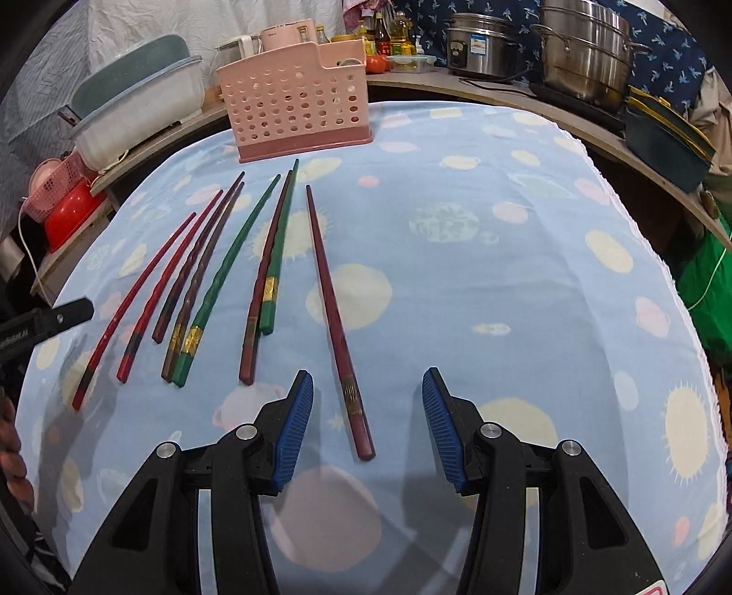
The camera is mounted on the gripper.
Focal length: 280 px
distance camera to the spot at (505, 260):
6.5 in
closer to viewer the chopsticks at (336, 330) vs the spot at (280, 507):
the spot at (280, 507)
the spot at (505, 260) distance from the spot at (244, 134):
13.6 in
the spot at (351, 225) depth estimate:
8.2 in
